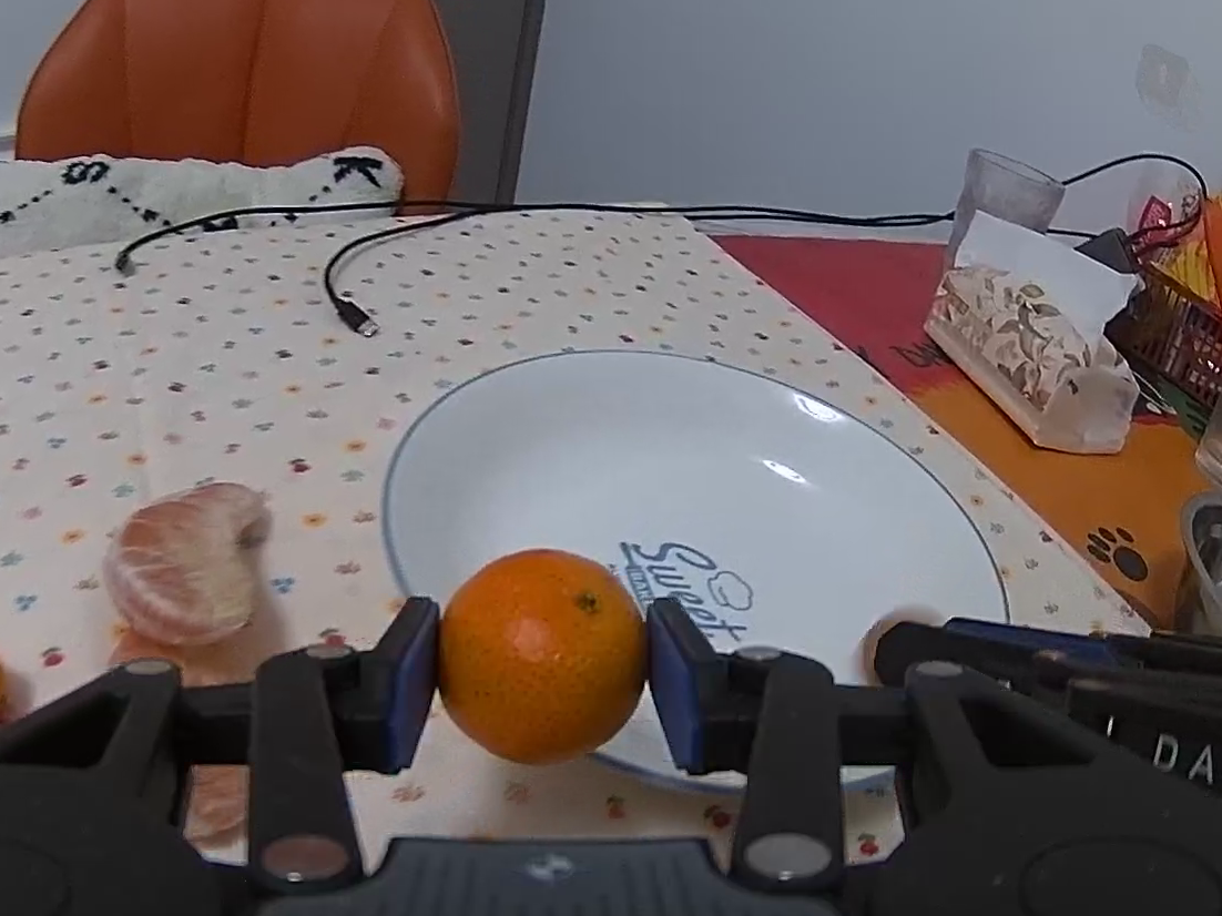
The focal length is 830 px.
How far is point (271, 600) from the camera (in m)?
0.25
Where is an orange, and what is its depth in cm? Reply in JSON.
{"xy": [541, 638], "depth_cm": 12.9}
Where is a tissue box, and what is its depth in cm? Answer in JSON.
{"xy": [1070, 393], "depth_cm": 40.0}
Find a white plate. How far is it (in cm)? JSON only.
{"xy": [725, 492], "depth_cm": 31.8}
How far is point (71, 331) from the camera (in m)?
0.36
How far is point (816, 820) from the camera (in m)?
0.07
